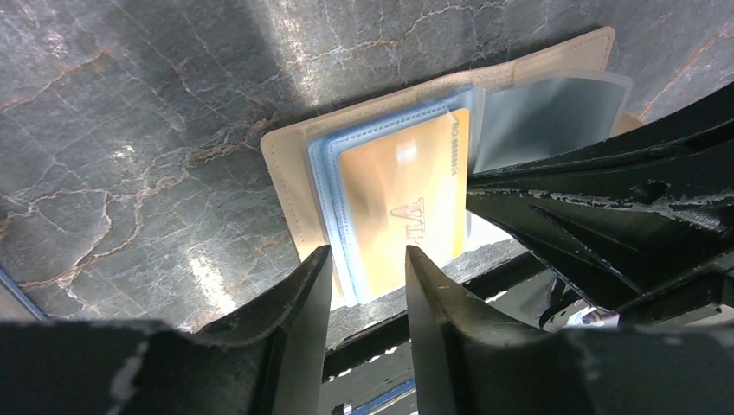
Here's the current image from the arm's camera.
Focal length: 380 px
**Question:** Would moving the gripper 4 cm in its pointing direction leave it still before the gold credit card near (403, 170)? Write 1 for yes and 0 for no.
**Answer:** 0

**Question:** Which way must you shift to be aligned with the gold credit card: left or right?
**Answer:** right

